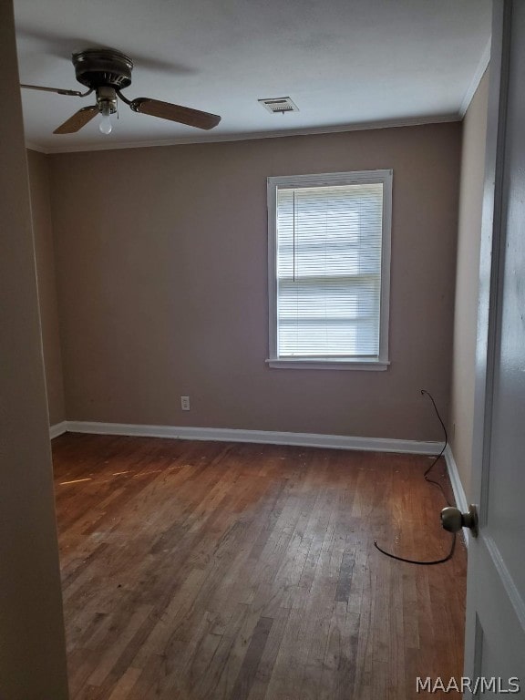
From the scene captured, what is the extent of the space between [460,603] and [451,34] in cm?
259

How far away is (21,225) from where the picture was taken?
1.16m

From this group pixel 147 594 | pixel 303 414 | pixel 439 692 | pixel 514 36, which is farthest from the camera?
pixel 303 414

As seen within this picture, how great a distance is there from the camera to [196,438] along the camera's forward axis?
172 inches

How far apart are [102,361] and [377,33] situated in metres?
3.46

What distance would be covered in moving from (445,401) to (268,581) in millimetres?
2188

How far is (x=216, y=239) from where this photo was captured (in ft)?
13.4

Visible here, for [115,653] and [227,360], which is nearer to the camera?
[115,653]

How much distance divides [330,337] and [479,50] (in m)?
2.19

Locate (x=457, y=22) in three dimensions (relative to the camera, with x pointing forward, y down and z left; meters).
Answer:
(2.09, -1.43, -0.85)

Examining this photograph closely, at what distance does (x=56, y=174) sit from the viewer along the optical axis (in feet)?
14.3

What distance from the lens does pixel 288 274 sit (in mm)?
3984

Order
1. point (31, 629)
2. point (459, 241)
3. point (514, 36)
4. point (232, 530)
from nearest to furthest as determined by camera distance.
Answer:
point (514, 36) < point (31, 629) < point (232, 530) < point (459, 241)

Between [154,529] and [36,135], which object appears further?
[36,135]

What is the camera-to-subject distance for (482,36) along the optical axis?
223 centimetres

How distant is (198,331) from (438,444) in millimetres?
2231

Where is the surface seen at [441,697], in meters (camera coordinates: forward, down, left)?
(1.66, 1.21, -0.62)

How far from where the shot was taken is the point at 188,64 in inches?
98.8

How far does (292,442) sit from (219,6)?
3.17 meters

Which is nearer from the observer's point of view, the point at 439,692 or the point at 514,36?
the point at 514,36

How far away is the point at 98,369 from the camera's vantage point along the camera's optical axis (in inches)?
179

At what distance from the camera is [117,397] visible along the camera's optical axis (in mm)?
4535

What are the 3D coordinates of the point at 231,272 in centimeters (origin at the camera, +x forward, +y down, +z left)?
(409, -66, 26)
